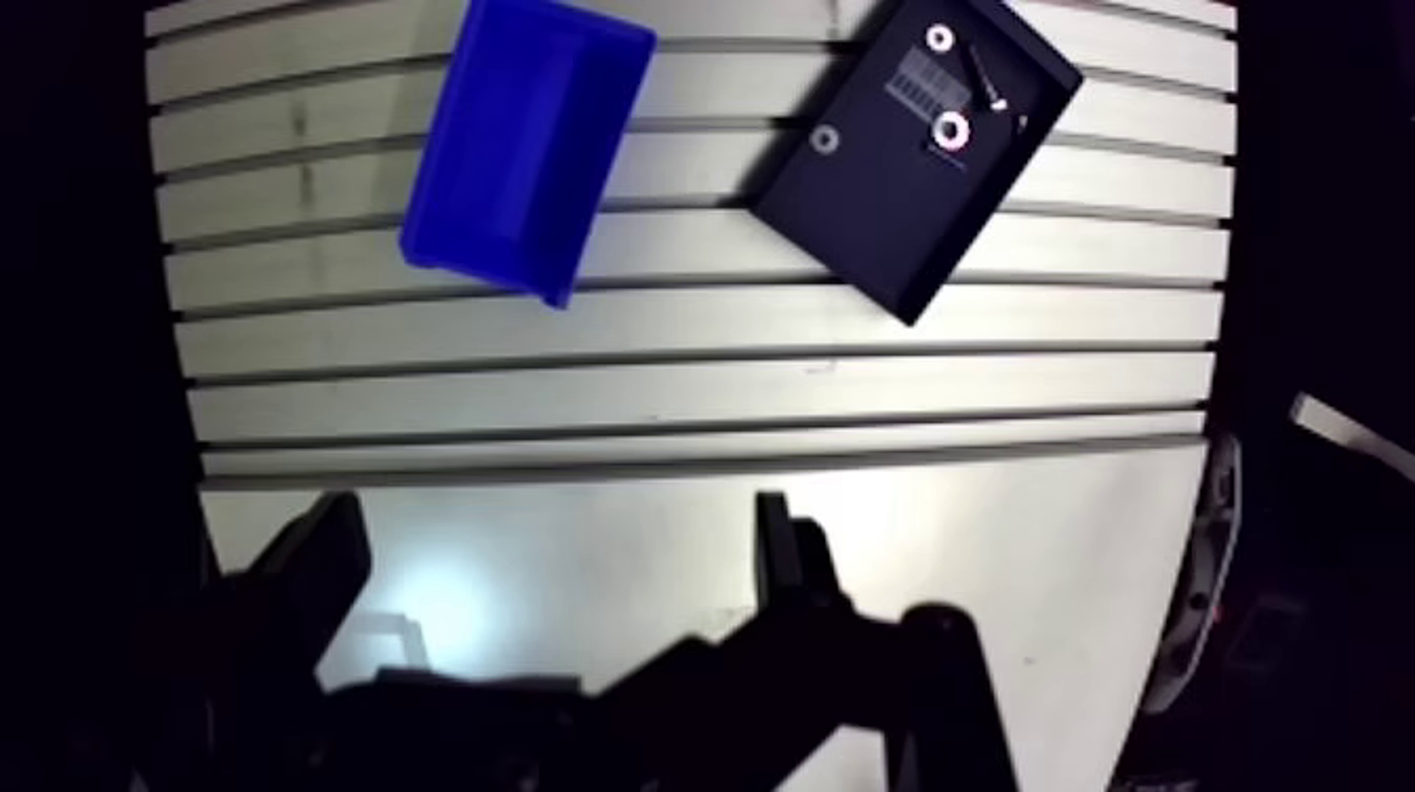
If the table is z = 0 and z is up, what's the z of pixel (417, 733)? It's 43.3cm up.
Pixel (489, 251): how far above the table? It's 1.9cm up.
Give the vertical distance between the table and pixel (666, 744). It's 43.8cm up.
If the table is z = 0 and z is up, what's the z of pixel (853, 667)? Its height is 41.0cm.
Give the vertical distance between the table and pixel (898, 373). It's 0.0cm up.
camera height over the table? It's 51.0cm up.
